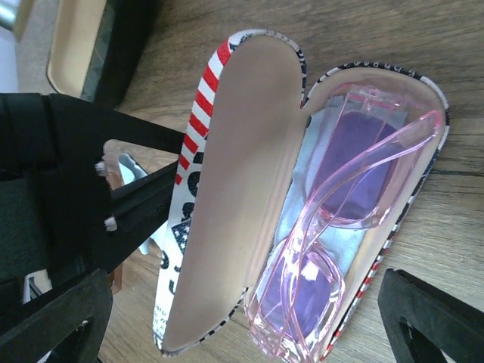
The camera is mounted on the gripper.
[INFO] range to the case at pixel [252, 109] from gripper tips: 6.7 centimeters
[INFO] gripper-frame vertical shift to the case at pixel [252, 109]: up: 4.8 centimeters
